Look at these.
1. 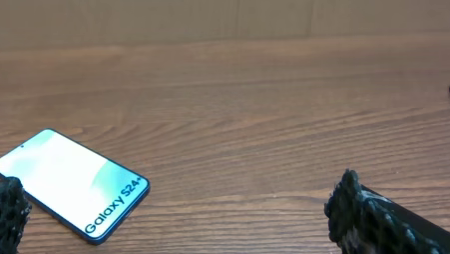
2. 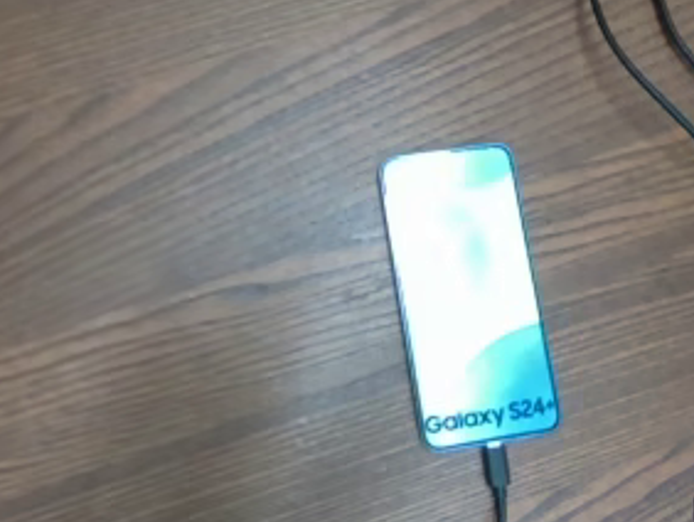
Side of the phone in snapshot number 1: left.
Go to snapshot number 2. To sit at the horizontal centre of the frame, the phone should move left.
